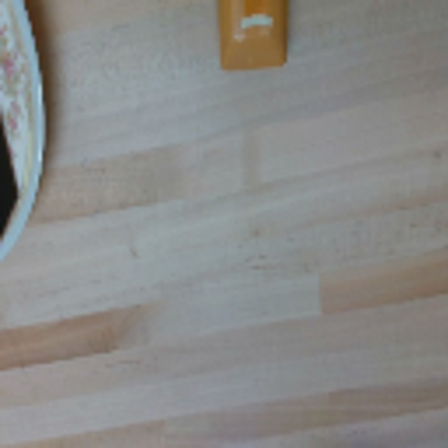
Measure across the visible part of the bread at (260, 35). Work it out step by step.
Physical span ~ 4.3 cm
Edge pixels: (222, 35), (285, 35)
Span in the image = 285 - 222 = 63 px
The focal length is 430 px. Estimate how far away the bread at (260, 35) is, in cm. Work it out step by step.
Distance = focal length * physical span / span in the image = 430 * 4.3 / 63 = 29.3 cm
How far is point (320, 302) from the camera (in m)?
0.399
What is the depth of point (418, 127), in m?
0.341
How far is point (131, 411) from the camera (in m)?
0.443
